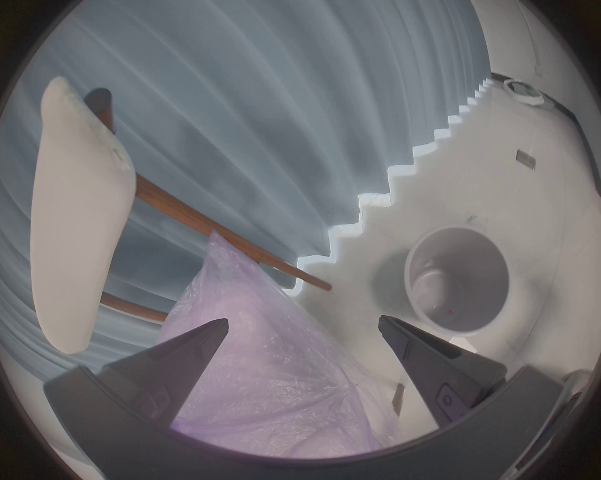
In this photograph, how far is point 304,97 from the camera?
13.45 inches

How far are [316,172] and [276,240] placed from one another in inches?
10.72

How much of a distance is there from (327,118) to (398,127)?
1.074 ft

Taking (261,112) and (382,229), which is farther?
(382,229)

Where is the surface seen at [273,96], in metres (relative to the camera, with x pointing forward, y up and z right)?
(0.272, 0.307, -0.057)

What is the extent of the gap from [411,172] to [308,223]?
0.580 m

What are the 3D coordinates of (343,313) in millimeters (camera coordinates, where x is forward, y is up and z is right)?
(539, -260, 152)

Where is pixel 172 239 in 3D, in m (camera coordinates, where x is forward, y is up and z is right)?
(0.390, 0.004, -0.364)

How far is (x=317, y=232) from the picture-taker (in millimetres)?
593

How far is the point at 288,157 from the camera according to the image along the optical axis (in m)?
0.419

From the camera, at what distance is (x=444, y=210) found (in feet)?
1.622

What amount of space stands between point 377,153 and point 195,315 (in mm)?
650

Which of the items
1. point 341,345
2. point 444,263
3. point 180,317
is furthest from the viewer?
point 341,345

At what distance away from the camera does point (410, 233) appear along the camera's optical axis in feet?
1.764

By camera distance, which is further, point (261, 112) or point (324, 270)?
point (324, 270)

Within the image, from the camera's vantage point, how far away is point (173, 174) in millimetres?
313

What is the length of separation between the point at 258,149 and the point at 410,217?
59.3cm

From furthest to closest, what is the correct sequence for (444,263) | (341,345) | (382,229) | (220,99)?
(382,229)
(341,345)
(444,263)
(220,99)

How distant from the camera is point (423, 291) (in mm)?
424

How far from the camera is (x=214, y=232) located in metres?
0.211

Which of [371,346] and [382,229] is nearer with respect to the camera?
[371,346]

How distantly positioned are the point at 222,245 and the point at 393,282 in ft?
1.740

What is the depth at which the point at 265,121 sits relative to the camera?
1.072ft
